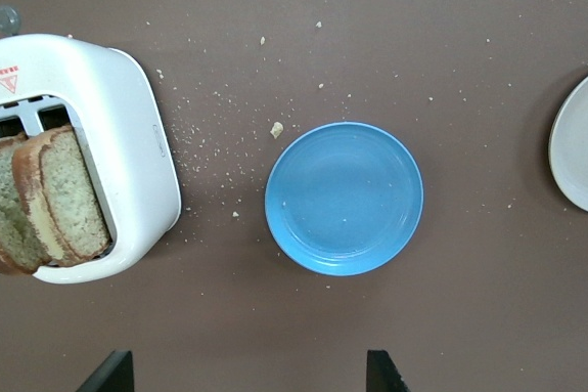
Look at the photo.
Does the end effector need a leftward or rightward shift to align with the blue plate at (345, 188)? right
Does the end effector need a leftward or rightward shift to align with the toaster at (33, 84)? left
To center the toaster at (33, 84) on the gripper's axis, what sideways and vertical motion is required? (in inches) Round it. 8 to the left / 6 up
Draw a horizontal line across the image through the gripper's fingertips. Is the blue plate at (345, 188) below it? no
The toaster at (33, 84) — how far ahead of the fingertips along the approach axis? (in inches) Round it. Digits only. 7
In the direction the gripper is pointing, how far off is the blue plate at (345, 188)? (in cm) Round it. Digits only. 35
